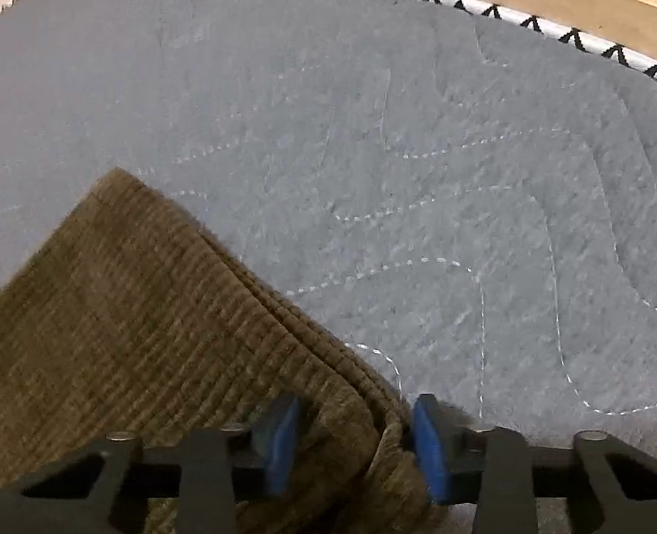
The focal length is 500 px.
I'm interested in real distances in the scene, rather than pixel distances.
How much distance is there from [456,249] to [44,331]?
0.208 metres

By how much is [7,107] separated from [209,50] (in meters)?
0.291

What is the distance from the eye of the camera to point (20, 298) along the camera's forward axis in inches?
9.67

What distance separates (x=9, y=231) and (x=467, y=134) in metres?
0.313

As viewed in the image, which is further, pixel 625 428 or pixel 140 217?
pixel 140 217

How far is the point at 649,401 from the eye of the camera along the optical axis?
147 mm

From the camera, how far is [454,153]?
245 mm

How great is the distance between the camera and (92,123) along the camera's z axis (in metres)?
0.375

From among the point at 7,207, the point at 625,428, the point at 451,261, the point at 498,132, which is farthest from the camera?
the point at 7,207

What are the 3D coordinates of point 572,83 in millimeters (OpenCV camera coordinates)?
(142, -111, 260)

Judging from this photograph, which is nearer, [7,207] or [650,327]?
[650,327]

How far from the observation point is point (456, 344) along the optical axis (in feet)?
0.595

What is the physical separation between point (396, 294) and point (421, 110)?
125mm

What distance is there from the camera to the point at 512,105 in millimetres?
259

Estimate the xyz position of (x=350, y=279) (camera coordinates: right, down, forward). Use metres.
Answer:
(0.009, 0.005, 0.212)

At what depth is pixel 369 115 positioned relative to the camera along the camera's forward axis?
11.07 inches

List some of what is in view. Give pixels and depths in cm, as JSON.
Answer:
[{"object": "pants", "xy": [126, 321], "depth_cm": 22.1}]

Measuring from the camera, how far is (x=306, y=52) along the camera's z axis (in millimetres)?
348
